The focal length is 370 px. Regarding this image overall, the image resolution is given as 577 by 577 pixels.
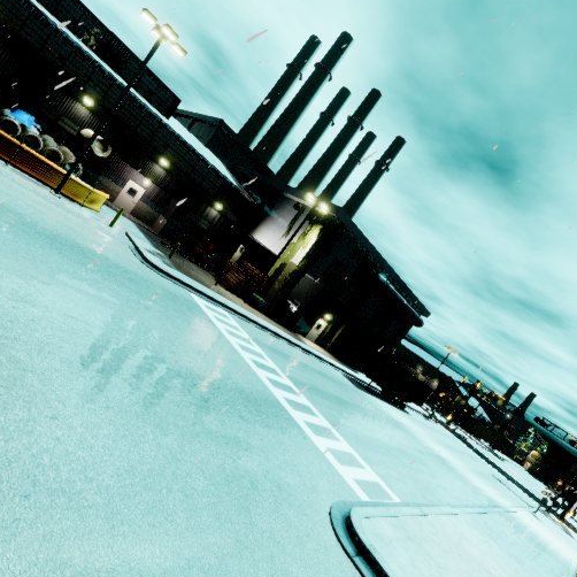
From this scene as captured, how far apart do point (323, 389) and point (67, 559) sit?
57.5 feet

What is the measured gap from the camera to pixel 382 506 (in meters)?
10.2

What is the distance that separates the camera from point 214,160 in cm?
3868

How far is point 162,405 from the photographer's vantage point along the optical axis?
785cm

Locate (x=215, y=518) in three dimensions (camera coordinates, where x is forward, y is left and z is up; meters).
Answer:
(5.66, 1.16, -3.71)

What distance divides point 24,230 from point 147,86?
78.1 feet

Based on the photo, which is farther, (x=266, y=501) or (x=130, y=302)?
(x=130, y=302)

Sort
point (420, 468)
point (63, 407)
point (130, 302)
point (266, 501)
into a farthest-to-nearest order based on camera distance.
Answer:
point (420, 468) > point (130, 302) > point (266, 501) > point (63, 407)

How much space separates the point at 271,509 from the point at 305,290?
28549 millimetres

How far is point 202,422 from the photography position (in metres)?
8.26

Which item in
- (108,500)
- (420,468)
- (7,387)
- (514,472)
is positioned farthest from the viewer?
(514,472)

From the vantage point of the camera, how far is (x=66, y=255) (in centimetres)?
1278

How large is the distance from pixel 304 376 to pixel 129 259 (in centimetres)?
1079

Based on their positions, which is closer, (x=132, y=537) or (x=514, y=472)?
(x=132, y=537)

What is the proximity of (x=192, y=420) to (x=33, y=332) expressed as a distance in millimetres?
3557

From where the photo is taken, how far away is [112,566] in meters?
3.98

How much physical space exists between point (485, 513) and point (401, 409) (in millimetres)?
19807

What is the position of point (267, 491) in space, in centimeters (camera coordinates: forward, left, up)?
(731, 43, -422)

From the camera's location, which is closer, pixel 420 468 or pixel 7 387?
pixel 7 387

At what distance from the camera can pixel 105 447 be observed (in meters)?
5.63

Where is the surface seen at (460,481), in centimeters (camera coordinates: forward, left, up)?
(2232, -1110, -1248)

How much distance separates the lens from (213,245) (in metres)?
35.4

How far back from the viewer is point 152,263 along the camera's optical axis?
19804 mm
